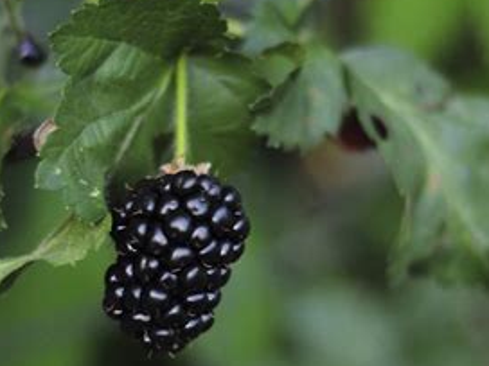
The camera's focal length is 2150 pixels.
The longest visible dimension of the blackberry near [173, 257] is 24 mm.
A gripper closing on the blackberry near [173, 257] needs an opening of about 16 mm.
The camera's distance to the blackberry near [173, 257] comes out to 278 mm.
